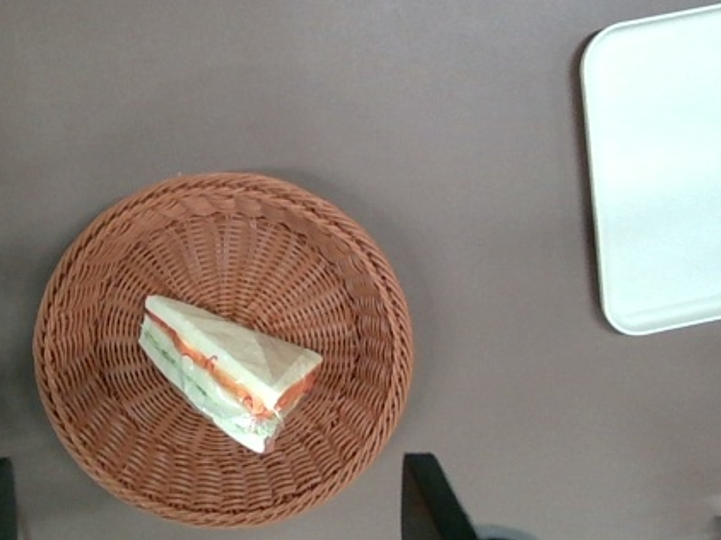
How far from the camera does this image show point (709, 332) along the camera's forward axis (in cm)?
62.6

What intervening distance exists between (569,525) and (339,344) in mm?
295

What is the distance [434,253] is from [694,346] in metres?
0.256

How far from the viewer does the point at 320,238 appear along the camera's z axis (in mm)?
522

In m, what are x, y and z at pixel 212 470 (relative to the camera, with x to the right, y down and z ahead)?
(-0.129, 0.174, 0.571)

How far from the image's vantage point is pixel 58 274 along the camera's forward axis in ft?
1.553

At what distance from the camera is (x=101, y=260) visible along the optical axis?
0.496 meters

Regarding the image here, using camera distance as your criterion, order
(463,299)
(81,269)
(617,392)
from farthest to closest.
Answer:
(617,392)
(463,299)
(81,269)

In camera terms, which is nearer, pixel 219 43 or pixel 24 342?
pixel 219 43

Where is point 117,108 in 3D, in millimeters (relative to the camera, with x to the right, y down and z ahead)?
(-192, -128, 502)

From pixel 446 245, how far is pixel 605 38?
20.8cm

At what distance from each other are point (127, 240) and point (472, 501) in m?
0.395

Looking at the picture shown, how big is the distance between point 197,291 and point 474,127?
263 mm

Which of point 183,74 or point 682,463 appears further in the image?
point 682,463

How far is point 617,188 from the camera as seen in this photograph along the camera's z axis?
0.576m

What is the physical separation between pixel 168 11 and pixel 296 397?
1.021 feet

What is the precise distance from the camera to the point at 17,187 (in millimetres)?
506

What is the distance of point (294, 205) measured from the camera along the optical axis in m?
0.489

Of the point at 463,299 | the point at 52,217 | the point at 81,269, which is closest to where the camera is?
the point at 81,269

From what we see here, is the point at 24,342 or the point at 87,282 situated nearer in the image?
the point at 87,282

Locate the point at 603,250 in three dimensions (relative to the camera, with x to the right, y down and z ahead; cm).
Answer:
(20.7, -1.8, 58.9)

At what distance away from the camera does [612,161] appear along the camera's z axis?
570 millimetres

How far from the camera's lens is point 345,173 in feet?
1.781
